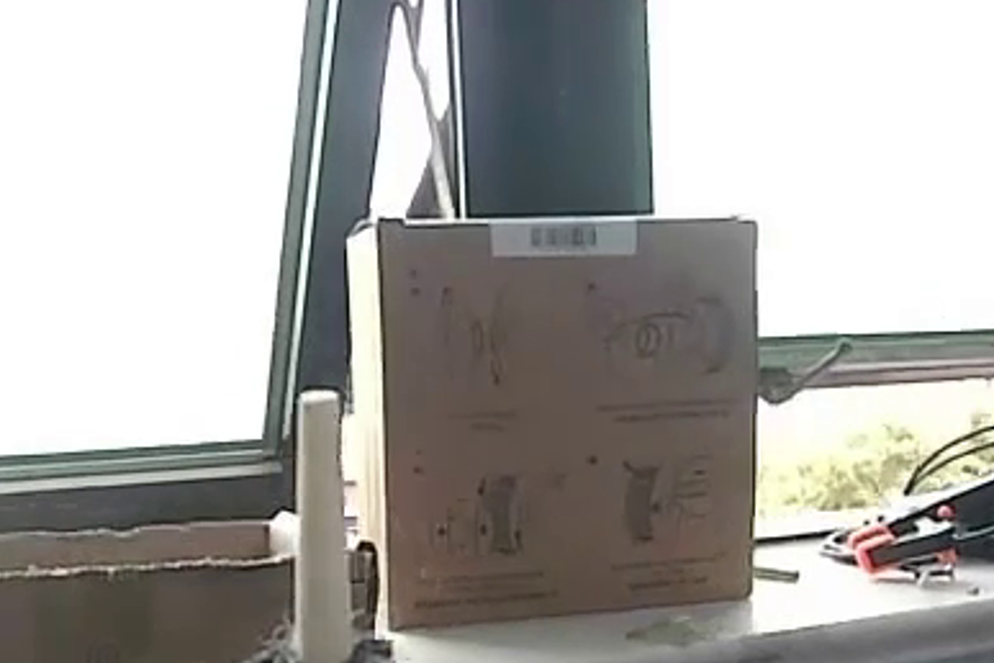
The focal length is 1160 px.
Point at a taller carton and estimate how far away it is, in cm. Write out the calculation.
Pixel: (553, 373)
Endpoints: (551, 221), (559, 611)
Span in pixels = sqrt((559 - 551)**2 + (611 - 221)**2) = 390 px
Actual span ~ 18.1 cm
Distance = focal length * actual span / span in pixels = 1160 * 18.1 / 390 = 53.8 cm
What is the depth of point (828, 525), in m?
0.767
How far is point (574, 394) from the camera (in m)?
0.541
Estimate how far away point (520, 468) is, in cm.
53.9
